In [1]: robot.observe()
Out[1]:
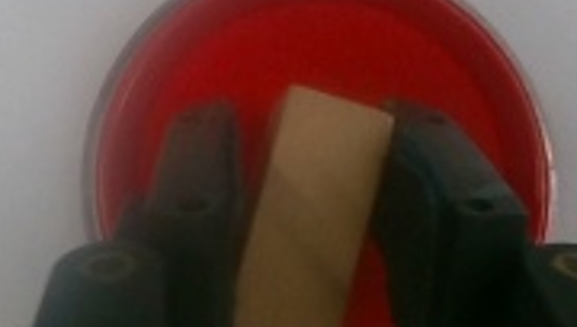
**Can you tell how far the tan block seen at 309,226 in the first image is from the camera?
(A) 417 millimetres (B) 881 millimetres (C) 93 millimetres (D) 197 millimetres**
(C)

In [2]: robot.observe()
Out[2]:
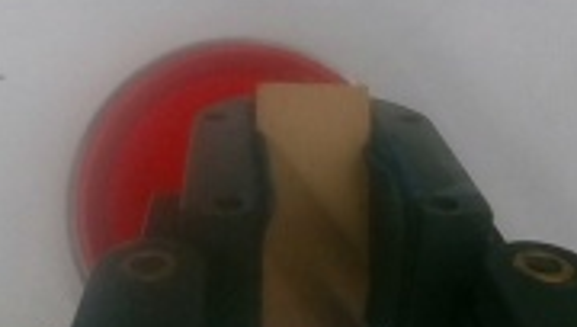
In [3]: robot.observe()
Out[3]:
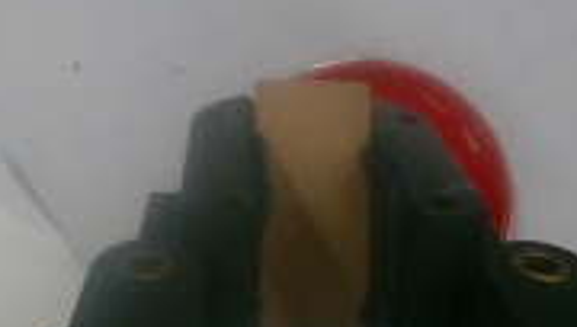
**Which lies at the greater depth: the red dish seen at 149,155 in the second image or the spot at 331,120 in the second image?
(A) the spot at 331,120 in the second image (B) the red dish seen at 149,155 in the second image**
(B)

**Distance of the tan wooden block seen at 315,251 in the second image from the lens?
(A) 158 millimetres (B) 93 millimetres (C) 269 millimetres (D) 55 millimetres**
(B)

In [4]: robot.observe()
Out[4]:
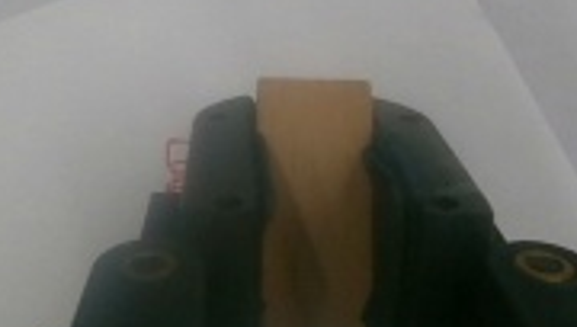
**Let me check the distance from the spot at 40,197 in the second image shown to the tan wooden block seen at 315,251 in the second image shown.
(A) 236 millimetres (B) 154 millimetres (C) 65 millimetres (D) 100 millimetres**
(D)

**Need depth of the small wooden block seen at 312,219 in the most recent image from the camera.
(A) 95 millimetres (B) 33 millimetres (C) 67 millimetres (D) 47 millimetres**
(A)

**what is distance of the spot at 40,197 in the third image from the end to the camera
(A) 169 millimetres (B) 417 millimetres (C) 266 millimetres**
(A)

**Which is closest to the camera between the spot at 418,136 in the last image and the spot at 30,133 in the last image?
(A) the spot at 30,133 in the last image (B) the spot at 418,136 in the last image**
(B)

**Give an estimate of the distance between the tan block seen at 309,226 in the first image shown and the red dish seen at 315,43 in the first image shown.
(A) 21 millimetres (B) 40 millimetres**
(B)

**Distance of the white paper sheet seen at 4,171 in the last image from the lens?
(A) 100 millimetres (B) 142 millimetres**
(B)

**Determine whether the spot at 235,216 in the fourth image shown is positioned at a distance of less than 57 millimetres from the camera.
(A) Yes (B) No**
(B)

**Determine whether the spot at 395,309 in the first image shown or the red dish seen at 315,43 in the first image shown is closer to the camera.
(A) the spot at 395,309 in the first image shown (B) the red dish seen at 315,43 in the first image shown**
(A)

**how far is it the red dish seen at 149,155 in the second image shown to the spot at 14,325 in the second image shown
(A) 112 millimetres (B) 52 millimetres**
(B)

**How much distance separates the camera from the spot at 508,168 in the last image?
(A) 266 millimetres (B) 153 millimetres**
(B)

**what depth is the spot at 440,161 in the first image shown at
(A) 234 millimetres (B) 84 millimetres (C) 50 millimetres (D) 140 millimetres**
(B)

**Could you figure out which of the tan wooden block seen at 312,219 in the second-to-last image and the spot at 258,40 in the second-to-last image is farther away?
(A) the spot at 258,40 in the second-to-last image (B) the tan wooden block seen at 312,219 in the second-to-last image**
(A)

